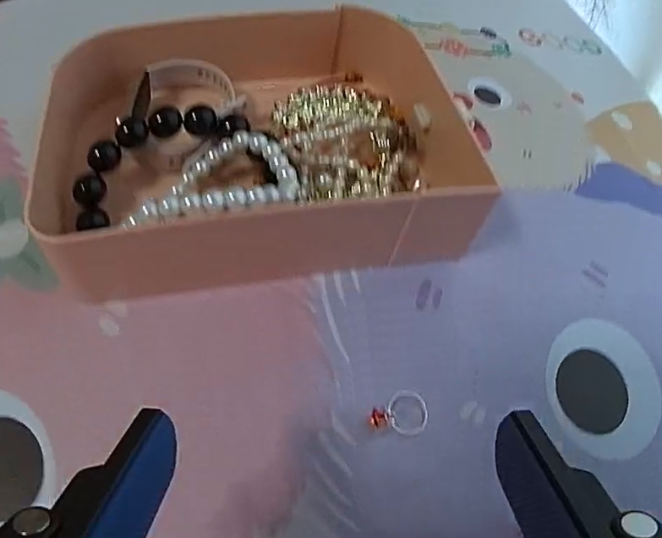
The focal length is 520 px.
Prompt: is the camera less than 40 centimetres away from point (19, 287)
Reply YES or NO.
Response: YES

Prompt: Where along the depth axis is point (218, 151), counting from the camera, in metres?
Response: 0.216

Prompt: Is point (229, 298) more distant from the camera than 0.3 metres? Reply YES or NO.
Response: NO

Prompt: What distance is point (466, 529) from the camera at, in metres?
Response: 0.169

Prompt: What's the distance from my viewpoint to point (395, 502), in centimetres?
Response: 17.2

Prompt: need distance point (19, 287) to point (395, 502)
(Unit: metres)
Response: 0.177

